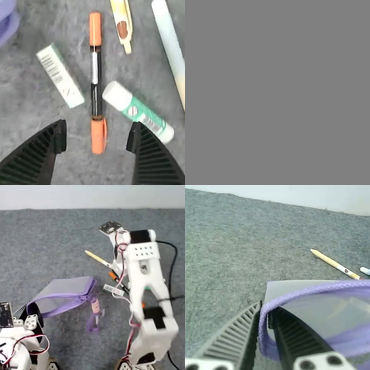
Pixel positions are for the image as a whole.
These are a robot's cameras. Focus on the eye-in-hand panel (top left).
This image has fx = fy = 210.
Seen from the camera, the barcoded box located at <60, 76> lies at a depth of 8 in.
